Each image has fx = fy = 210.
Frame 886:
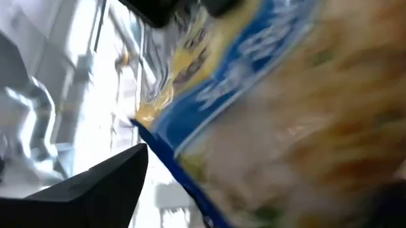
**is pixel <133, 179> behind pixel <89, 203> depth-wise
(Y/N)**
Y.

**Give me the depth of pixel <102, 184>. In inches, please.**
Around 2.6 inches.

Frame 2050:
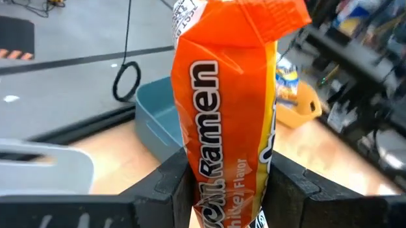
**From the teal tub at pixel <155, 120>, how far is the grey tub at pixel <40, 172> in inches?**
Around 5.6 inches.

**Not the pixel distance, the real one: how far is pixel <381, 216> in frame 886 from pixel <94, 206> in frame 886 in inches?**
Around 3.3 inches.

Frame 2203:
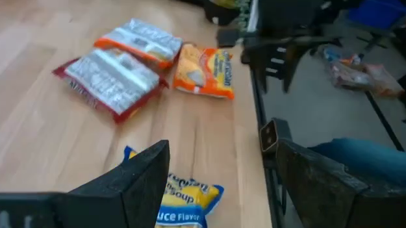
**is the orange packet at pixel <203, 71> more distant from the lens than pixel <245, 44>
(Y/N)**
Y.

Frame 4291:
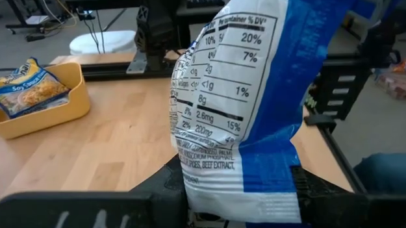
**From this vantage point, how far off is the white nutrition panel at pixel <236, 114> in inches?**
Around 2.5 inches.

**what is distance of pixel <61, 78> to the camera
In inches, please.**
Around 19.9 inches.

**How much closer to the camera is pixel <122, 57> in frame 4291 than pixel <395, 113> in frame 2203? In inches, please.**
47.9 inches.

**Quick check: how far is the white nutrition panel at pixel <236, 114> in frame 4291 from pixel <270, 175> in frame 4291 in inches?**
Around 0.9 inches.

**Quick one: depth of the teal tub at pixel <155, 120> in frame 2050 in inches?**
Around 11.1 inches.

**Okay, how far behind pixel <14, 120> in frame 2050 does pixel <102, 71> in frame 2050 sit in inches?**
Around 19.2 inches.

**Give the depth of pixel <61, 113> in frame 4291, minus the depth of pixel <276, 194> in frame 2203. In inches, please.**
5.5 inches.

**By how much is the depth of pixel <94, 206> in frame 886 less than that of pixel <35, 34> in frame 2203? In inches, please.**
12.6 inches.

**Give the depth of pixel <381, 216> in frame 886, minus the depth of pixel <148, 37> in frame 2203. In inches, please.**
-13.3 inches.

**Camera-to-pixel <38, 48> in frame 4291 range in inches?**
Around 115.9 inches.

